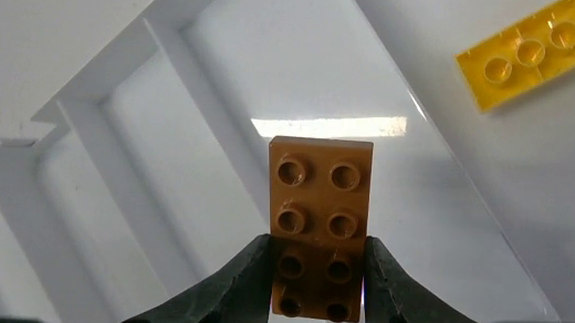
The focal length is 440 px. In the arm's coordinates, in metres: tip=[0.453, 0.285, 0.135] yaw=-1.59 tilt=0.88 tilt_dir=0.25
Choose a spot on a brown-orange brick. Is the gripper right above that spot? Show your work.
Brown-orange brick: pixel (320, 190)
Going straight down, the gripper lands at: (318, 247)
Offset right in the picture ~ 0.006 m
Offset up in the picture ~ 0.019 m
Picture right, in the arm's axes = (cos(yaw), sin(yaw)) = (cos(-1.59), sin(-1.59)) = (-0.019, -1.000)
Picture up, in the arm's axes = (-sin(yaw), cos(yaw)) = (1.000, -0.019)
Move = offset right * picture right + offset up * picture up = 0.006 * (-0.019, -1.000) + 0.019 * (1.000, -0.019) = (0.019, -0.006) m
Goal = tip + move = (0.453, 0.285) + (0.019, -0.006) = (0.472, 0.279) m
Length of the move = sqrt(0.019**2 + (-0.006)**2) = 0.01992 m
Lined up (within 0.02 m)? 0.01992 < 0.02, so yes
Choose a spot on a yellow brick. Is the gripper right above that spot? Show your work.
Yellow brick: pixel (535, 47)
Going straight down, the gripper lands at: (318, 247)
Offset right in the picture ~ 0.075 m
Offset up in the picture ~ 0.083 m
Picture right, in the arm's axes = (cos(yaw), sin(yaw)) = (cos(-1.59), sin(-1.59)) = (-0.019, -1.000)
Picture up, in the arm's axes = (-sin(yaw), cos(yaw)) = (1.000, -0.019)
Move = offset right * picture right + offset up * picture up = 0.075 * (-0.019, -1.000) + 0.083 * (1.000, -0.019) = (0.082, -0.077) m
Goal = tip + move = (0.453, 0.285) + (0.082, -0.077) = (0.535, 0.208) m
Length of the move = sqrt(0.082**2 + (-0.077)**2) = 0.112 m
Lined up (within 0.02 m)? 0.112 >= 0.02, so no
